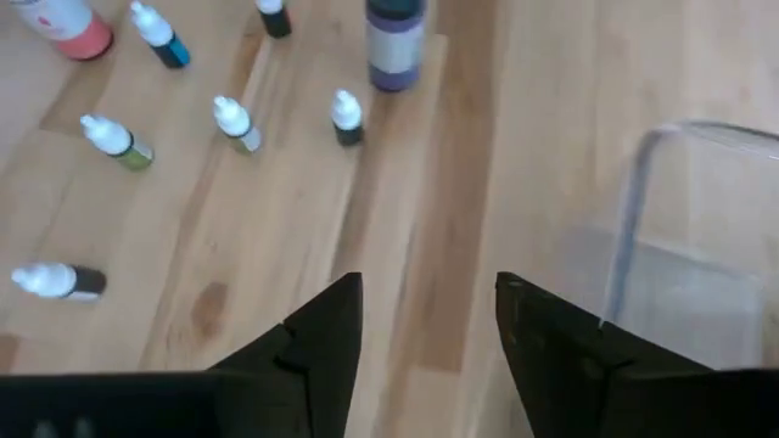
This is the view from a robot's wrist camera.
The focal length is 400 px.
Prompt: Compared to 4.3 centimetres, is the small white-capped bottle seen at [347, 111] wider?
Response: No

Prompt: Any idea how far the tiny white-capped bottle seen at [231, 114] is from the small white-capped bottle seen at [347, 111]? Measure in cm. Say it as you would aloud.
Response: Seven centimetres

Prompt: I'd like the distance from the camera to the tiny white-capped bottle seen at [231, 114]. Measure in cm. Say it as you would aloud.
Response: Twenty-two centimetres

